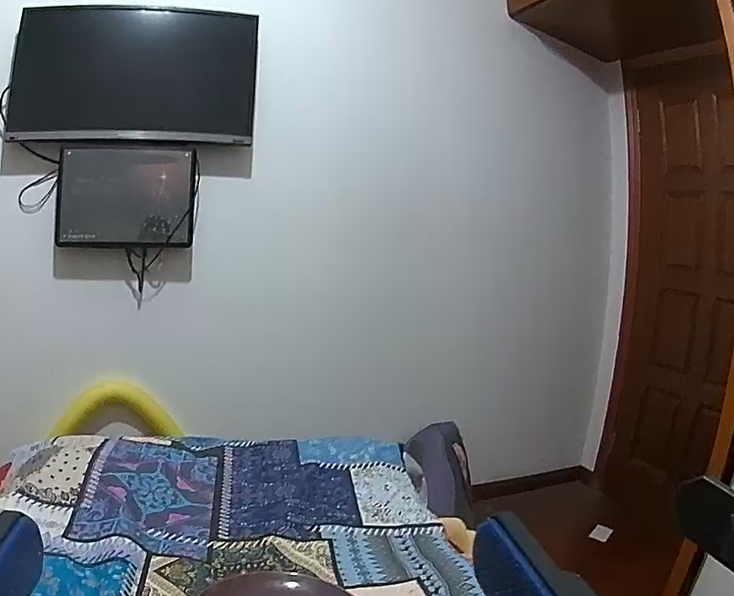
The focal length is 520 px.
Estimate the real-world distance between point x=298, y=344 and point x=356, y=566. (in m)
Answer: 1.08 metres
camera to point x=298, y=344 distance pls
(in m)
Answer: 1.64 metres
what's the gap in depth from point x=356, y=566 to point x=578, y=302
(in m)
Answer: 1.60 metres
Which is the closer of the two, point x=273, y=138 or point x=176, y=74?
Answer: Point x=176, y=74
From this vantage point, how far off is point x=556, y=140? (in m)
Answer: 2.07 metres
Guess how far point x=441, y=286 is from the lens. (in m)
Answer: 1.86 metres
How far do you reckon point x=441, y=286 is from point x=556, y=140? (in m)
Answer: 0.88 metres
